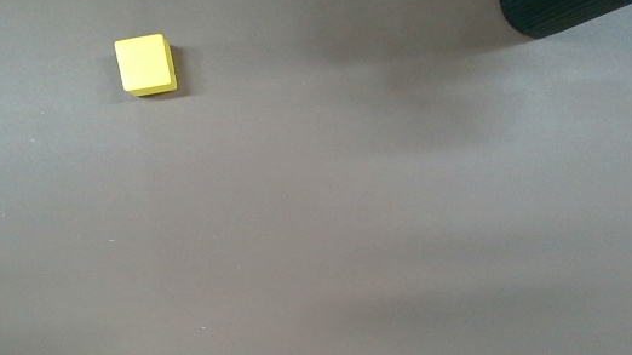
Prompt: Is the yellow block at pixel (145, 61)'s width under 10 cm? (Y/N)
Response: Y

